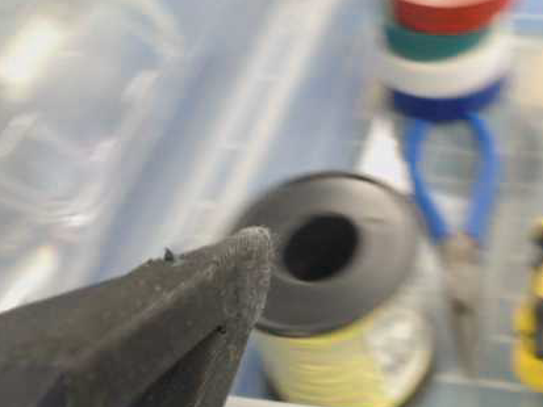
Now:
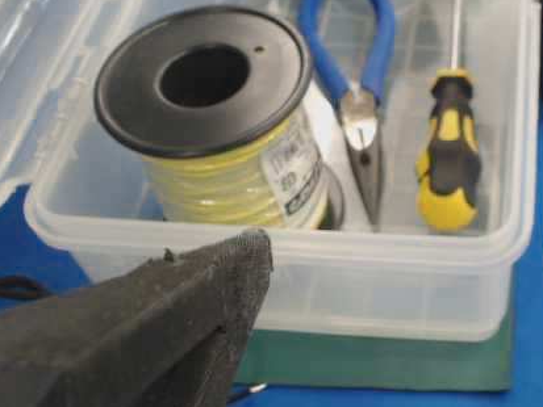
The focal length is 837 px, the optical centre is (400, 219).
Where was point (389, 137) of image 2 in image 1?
[491, 283]
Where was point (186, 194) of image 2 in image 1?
[294, 360]
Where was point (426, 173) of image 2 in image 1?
[529, 335]
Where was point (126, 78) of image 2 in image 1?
hidden
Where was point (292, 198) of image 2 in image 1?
[394, 361]
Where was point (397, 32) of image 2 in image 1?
[502, 170]
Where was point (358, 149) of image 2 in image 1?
[456, 297]
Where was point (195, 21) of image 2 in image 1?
[310, 187]
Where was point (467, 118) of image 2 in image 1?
out of view
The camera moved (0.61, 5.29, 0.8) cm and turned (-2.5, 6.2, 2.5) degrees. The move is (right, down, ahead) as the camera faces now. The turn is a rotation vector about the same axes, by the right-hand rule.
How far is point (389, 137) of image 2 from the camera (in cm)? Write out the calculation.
In image 1: (491, 283)
Lens distortion: small
Corrected for the turn = (491, 283) rotated by (2.5, -6.2, -2.5) degrees = (402, 244)
Shift in y = 244 - 137 = 107 px
Pixels from centre = 244 - 219 = 25 px
Depth = (focal length * move down - pixels from centre * move ahead) / shift = (837 * 5.29 - 25 * 0.8) / 107 = (4427.73 - 20) / 107 = 4407.73 / 107 = 41.2 cm
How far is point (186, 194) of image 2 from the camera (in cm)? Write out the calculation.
In image 1: (294, 360)
Lens distortion: small
Corrected for the turn = (294, 360) rotated by (2.5, -6.2, -2.5) degrees = (207, 332)
Shift in y = 332 - 194 = 138 px
Pixels from centre = 332 - 219 = 113 px
Depth = (focal length * move down - pixels from centre * move ahead) / shift = (837 * 5.29 - 113 * 0.8) / 138 = (4427.73 - 90.4) / 138 = 4337.33 / 138 = 31.4 cm
